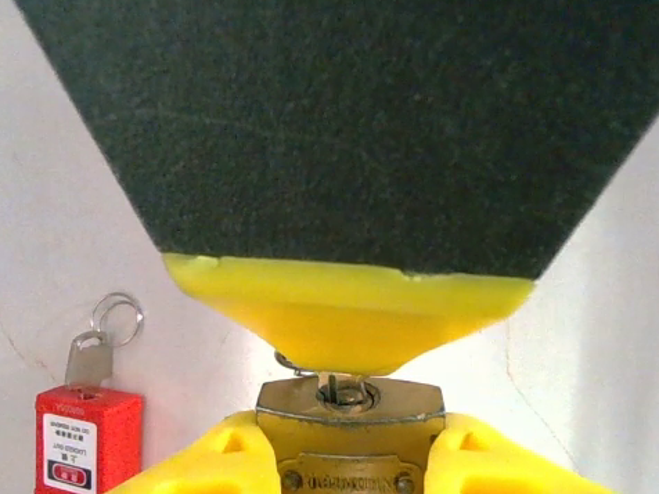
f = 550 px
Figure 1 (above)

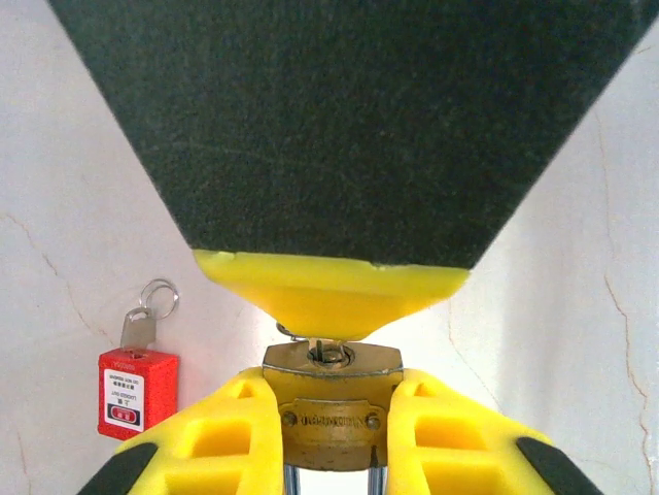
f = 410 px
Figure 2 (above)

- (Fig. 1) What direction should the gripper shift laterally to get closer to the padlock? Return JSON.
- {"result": "left"}
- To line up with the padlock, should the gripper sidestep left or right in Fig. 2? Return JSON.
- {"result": "left"}
